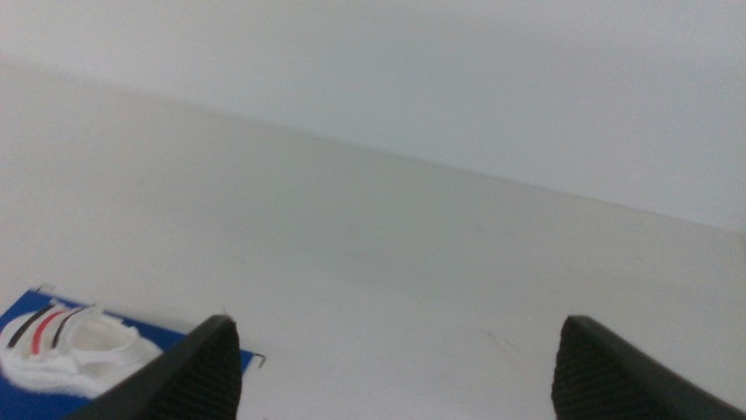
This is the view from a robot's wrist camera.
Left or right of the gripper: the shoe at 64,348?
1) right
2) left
2)

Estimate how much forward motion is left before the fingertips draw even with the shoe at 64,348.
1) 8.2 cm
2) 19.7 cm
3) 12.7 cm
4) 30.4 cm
2)

